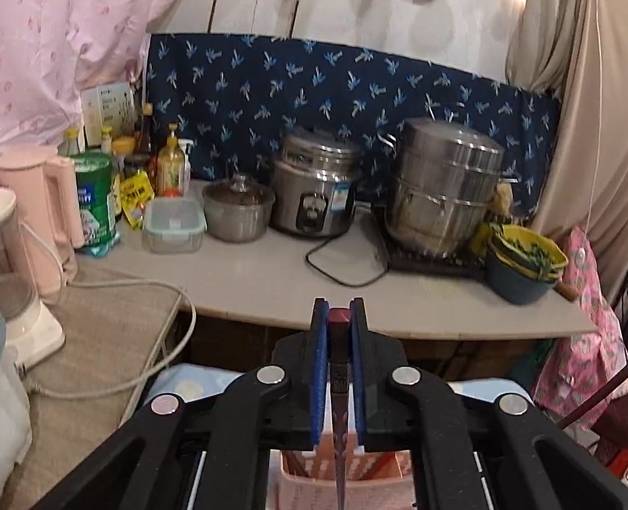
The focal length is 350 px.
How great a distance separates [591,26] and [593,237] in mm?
824

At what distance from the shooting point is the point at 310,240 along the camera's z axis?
0.924 metres

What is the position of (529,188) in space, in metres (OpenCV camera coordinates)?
(0.739, -0.213, 1.007)

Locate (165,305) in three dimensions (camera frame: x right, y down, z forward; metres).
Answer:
(-0.265, 0.093, 0.573)

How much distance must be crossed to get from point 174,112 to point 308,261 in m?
0.704

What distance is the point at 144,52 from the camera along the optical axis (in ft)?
2.914

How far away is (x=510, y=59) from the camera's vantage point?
3.236 feet

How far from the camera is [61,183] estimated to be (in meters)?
0.439

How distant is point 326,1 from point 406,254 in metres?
0.858

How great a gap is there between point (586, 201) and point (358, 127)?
887 millimetres

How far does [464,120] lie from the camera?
101.1 centimetres

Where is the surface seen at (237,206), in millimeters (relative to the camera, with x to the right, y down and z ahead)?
(-182, -112, 802)

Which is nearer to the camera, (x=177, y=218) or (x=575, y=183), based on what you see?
(x=177, y=218)

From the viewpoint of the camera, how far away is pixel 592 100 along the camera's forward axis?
80.5 centimetres

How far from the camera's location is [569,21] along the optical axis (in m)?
0.737

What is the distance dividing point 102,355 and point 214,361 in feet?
1.440

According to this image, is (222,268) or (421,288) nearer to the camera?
(222,268)

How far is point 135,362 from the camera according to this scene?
1.471 ft

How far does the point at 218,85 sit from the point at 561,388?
1.472 meters

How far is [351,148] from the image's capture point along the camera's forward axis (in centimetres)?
85.6

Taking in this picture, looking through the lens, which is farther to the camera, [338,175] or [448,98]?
[448,98]
